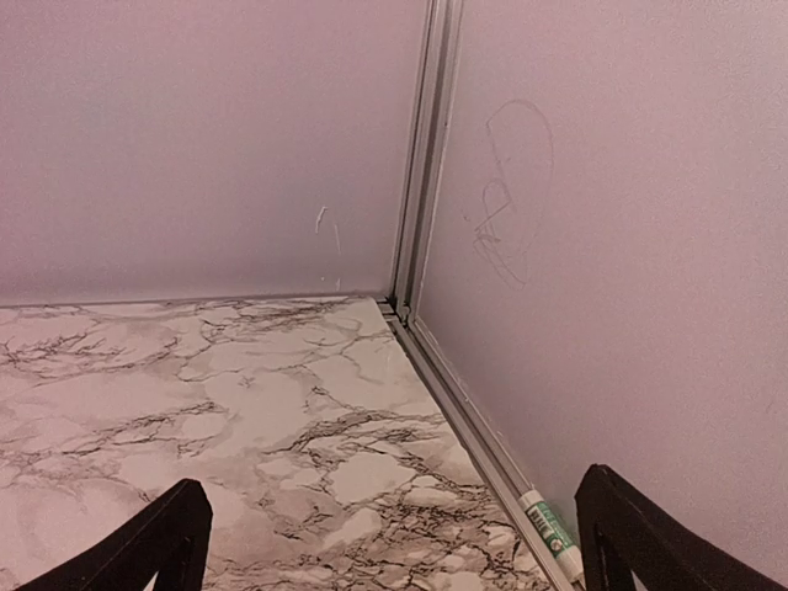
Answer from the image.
> Is `depth(the aluminium rail at pixel 468,406) - depth(the small white-and-green tube at pixel 549,527)` positive or negative?
positive
> Pushing the small white-and-green tube at pixel 549,527 rightward: does that bring it nearer the image centre?
no
> Sliding the camera sideways to get the small white-and-green tube at pixel 549,527 out of the shot quickest, which way should it move, left or right?
left
> Cutting away the image from the bottom up, is the small white-and-green tube at pixel 549,527 gone before the aluminium rail at pixel 468,406?
yes
